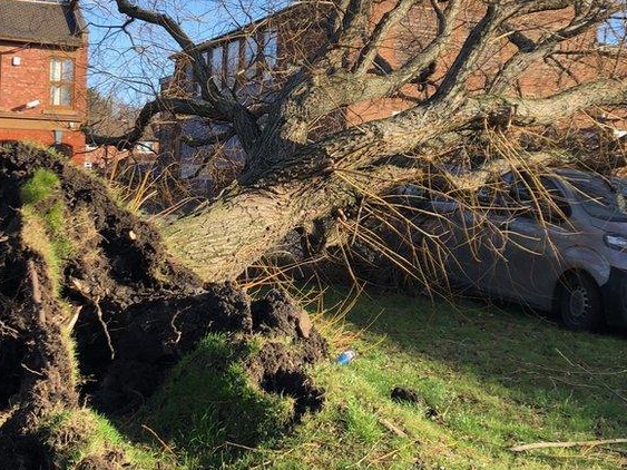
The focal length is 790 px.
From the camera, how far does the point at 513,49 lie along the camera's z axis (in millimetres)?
13906

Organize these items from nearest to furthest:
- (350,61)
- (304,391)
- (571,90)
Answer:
(304,391), (571,90), (350,61)

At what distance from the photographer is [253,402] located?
411cm

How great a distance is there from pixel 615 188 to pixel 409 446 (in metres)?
5.63

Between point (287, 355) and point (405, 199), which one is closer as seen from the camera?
point (287, 355)

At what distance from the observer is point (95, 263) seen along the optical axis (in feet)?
16.4

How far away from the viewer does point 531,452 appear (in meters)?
4.65

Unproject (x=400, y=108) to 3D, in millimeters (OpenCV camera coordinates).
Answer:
(1307, -1902, 11871)

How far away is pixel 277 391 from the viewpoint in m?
4.22

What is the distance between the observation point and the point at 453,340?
7742mm

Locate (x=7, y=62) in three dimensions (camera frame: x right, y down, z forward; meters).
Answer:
(-11.85, -6.66, 30.53)

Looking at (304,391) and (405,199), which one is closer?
(304,391)

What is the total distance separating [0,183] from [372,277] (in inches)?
227

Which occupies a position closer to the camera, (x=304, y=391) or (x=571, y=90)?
(x=304, y=391)

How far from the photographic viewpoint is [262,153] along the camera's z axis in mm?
7637

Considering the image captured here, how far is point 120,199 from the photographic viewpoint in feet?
18.5

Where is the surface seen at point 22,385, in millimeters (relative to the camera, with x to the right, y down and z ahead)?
(-1566, 812, 4307)

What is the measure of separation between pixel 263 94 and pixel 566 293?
182 inches

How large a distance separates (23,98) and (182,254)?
27413mm

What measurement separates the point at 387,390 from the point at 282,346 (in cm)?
139

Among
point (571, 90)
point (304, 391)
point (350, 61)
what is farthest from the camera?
point (350, 61)

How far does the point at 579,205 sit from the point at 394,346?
3.11m

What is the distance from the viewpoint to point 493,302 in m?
10.0
